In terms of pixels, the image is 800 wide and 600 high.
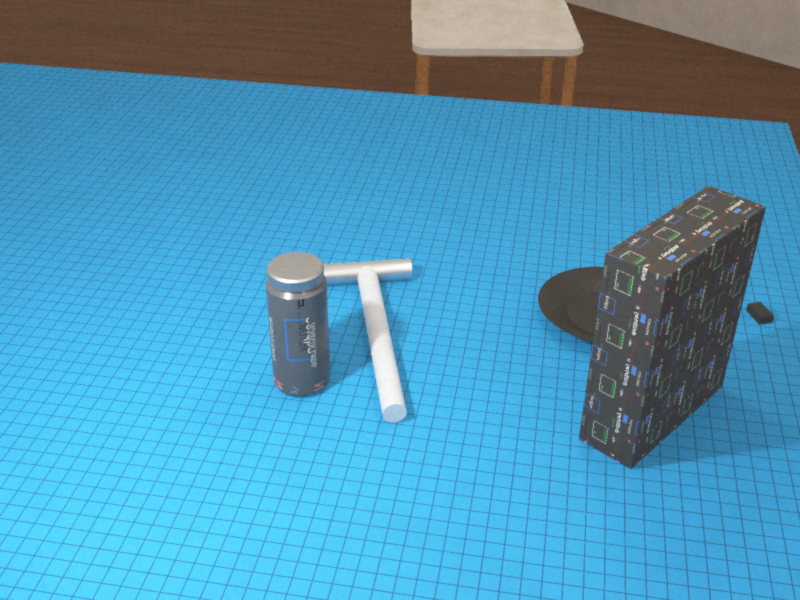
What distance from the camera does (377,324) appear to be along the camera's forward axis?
44.07 inches

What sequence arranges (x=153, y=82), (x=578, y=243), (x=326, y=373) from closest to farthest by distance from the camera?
(x=326, y=373), (x=578, y=243), (x=153, y=82)

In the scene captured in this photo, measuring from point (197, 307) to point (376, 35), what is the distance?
9.606 ft

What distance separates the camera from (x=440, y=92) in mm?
3448

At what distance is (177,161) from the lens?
1509 millimetres

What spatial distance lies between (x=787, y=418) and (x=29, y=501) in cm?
75.7

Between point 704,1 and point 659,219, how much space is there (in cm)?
322.4

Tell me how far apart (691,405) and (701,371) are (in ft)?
0.137

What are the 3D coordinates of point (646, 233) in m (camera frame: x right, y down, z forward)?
(0.224, -0.060, 0.902)

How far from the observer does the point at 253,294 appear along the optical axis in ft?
3.979

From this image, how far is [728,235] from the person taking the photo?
904mm

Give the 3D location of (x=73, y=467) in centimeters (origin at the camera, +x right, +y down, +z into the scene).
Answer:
(-31.7, 16.2, 96.4)

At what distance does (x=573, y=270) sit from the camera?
1229 millimetres

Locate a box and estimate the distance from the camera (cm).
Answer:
(667, 322), 88.1 cm

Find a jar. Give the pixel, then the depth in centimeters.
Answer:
(298,323), 99.4 centimeters

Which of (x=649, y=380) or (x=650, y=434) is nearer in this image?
(x=649, y=380)

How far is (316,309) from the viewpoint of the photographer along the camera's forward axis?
3.263ft

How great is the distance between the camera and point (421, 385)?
1071mm

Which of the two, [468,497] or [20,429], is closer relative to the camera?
[468,497]
